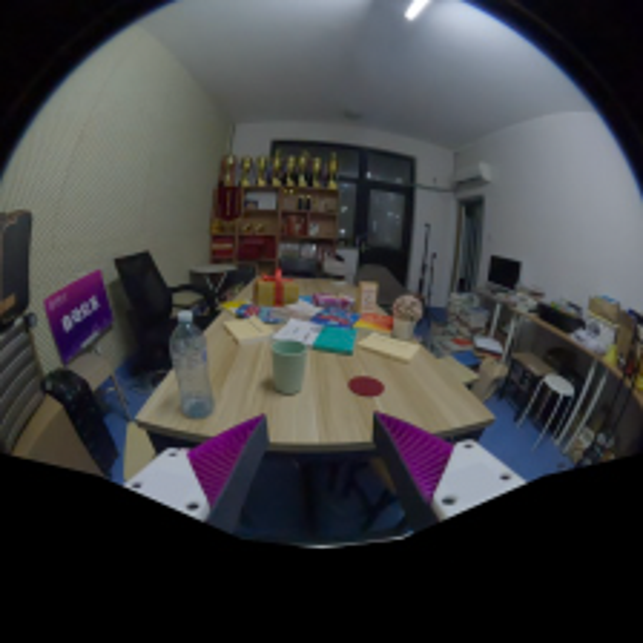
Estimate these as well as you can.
If I'm looking through this camera, how far away is the worktop near (317, 417)? Tell me briefly. -> Depth: 0.48 metres.
If I'm looking through this camera, how far away is the bottle near (193, 368)? Tell me briefly. -> Depth: 0.39 metres.
If I'm looking through this camera, how far away is the surface at (285, 248)? Tell me briefly. -> Depth: 3.51 metres.
